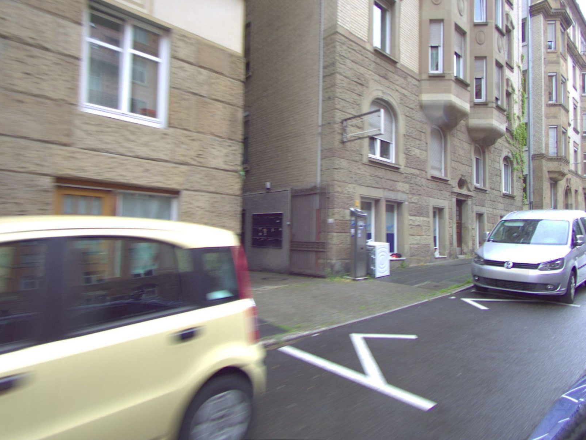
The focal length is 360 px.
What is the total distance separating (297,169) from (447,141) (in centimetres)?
707

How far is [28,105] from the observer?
5.04m

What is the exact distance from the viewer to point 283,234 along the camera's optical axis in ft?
35.7

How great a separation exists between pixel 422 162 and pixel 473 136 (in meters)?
4.51

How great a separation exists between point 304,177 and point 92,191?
19.4ft

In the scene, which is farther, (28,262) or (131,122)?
(131,122)

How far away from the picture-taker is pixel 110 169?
19.0 ft

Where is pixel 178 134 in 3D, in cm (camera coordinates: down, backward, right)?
(-150, -653, -208)

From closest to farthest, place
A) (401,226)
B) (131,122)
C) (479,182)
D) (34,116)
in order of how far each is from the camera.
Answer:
(34,116) < (131,122) < (401,226) < (479,182)

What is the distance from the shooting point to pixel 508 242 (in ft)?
25.8

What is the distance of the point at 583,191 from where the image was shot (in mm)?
29584

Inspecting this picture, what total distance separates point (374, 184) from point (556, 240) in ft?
14.8

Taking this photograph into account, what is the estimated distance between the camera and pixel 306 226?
33.3ft

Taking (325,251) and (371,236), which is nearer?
(325,251)

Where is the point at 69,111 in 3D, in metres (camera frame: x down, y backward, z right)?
(-1.59, -5.40, -3.40)

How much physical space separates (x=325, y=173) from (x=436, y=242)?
627 centimetres

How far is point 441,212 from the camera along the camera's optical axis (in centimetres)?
1386

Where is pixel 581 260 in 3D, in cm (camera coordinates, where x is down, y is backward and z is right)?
(78, -751, 580)

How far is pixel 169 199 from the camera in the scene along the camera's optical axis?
669 centimetres

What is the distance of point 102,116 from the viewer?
5734 millimetres

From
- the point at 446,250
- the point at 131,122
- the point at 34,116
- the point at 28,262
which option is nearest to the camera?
the point at 28,262

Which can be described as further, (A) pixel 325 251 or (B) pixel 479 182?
(B) pixel 479 182

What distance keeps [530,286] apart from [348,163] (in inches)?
193
